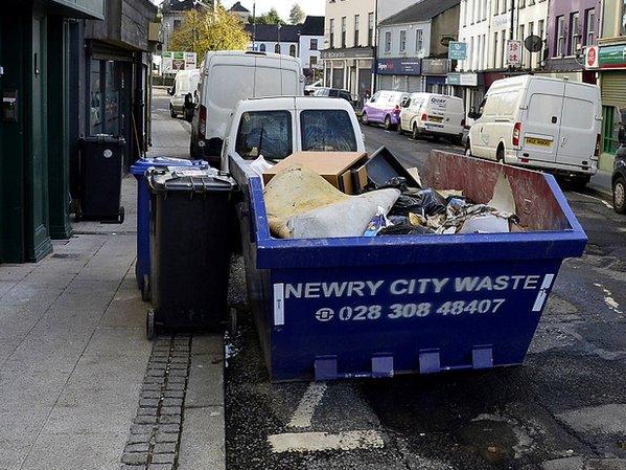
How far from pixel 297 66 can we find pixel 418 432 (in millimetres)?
14344

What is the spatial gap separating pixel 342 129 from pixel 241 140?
4.10 feet

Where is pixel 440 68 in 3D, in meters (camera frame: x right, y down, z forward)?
(7.73, -10.08, 60.70)

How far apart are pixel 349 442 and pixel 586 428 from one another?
4.81 ft

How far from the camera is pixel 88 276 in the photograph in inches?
397

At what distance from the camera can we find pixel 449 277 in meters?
6.26

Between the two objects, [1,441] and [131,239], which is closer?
[1,441]

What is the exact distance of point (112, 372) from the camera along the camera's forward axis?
6914 millimetres

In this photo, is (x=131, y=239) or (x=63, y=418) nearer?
(x=63, y=418)

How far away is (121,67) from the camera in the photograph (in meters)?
23.3

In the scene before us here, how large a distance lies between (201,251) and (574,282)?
474cm

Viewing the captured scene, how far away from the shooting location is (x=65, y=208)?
40.7 ft

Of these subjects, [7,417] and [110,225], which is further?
[110,225]

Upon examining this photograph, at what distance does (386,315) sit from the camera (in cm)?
637

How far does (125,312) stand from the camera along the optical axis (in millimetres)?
8628

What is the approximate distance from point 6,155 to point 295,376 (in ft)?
17.3

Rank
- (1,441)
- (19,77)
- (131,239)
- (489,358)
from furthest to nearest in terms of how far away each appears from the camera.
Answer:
(131,239), (19,77), (489,358), (1,441)

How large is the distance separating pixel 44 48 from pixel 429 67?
52.4 m

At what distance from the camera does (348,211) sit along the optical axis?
661 centimetres

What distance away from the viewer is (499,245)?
6186 millimetres

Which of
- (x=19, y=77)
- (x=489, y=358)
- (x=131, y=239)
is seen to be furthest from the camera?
(x=131, y=239)

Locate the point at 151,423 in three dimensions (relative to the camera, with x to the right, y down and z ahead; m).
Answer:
(-0.94, 1.10, 5.95)

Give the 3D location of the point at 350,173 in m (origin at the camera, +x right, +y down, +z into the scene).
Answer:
(0.30, -0.49, 7.97)
